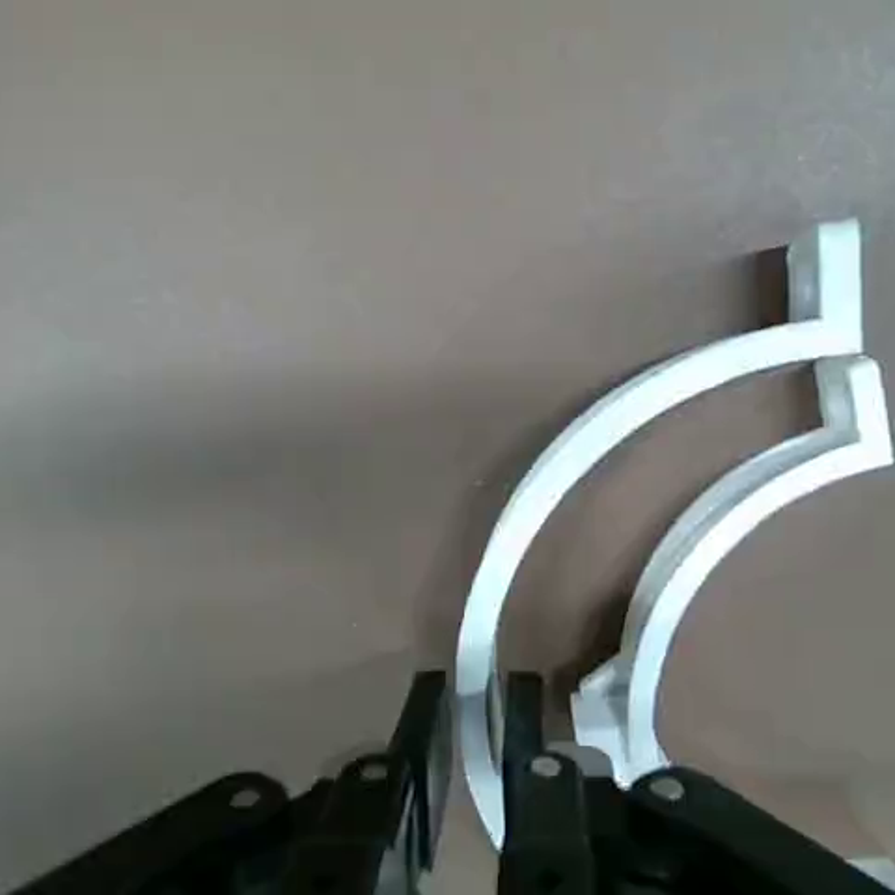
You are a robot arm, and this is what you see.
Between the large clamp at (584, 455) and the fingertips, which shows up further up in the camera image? The large clamp at (584, 455).
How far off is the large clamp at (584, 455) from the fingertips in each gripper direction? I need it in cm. right by 2.1 / up by 5.4 / back by 0.1
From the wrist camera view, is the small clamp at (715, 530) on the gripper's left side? Nope.
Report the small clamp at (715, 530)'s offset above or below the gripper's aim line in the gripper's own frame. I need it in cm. up by 3.8
